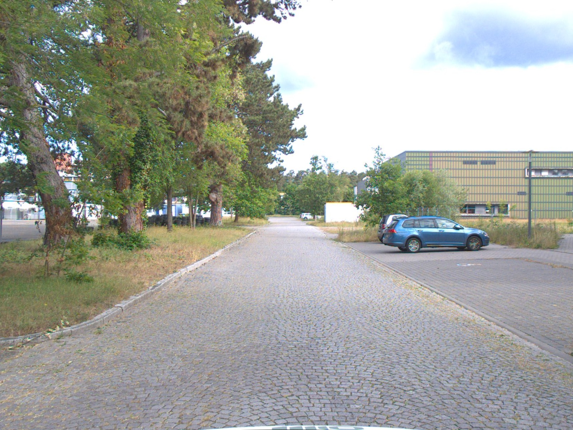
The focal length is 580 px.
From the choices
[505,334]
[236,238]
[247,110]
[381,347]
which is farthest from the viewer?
[247,110]

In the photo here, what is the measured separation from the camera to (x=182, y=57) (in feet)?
27.2

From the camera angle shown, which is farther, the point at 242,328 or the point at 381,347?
the point at 242,328

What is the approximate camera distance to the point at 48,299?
9.19 m

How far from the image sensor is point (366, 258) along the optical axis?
21852 millimetres

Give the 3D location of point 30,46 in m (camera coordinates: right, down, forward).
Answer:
(-2.83, -1.77, 6.40)

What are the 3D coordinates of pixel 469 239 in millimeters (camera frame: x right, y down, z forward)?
(7822, 1002, 24713)

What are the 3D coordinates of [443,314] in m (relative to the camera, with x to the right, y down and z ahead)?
(2.55, 1.54, 9.38)

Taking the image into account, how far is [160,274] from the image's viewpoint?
14.0 m

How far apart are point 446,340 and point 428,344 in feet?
1.13

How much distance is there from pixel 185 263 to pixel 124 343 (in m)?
9.79

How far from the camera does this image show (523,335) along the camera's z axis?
8.15m

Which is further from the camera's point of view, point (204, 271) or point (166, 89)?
point (204, 271)

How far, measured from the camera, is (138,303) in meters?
10.6

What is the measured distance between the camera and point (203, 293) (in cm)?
1175

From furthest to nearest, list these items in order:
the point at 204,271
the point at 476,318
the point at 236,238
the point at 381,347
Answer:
the point at 236,238, the point at 204,271, the point at 476,318, the point at 381,347

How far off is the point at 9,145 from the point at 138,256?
313 inches

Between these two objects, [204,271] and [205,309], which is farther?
[204,271]

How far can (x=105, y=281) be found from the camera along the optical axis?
11594 millimetres

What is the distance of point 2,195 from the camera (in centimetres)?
2369

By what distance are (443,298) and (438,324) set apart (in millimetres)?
3126

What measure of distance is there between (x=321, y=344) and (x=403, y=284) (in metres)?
7.08

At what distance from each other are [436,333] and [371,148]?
29651 mm
